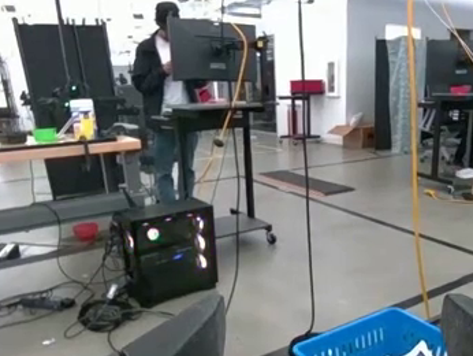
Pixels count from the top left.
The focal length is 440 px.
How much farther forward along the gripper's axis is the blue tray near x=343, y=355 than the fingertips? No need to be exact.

I'd say 204 mm.

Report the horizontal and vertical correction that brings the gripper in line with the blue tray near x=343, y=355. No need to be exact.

You'd go 32 mm to the right and 159 mm down.

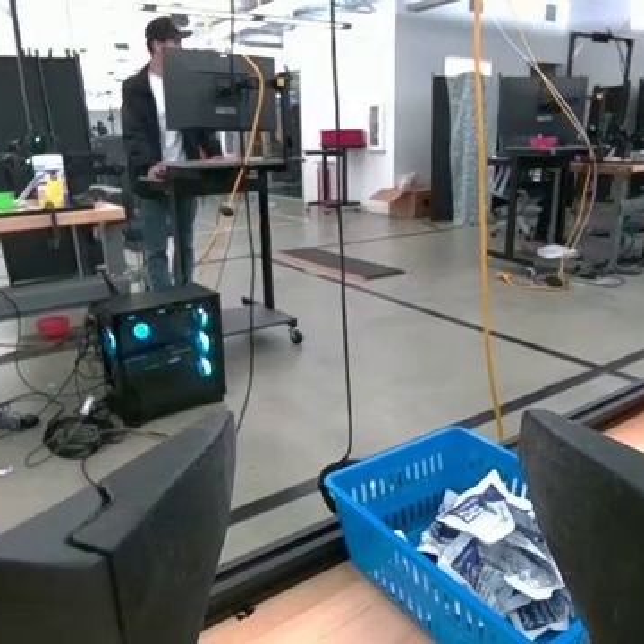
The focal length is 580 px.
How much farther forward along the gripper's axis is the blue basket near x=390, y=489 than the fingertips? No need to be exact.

I'd say 201 mm.

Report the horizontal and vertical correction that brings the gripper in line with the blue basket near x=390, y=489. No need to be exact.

You'd go 31 mm to the right and 157 mm down.

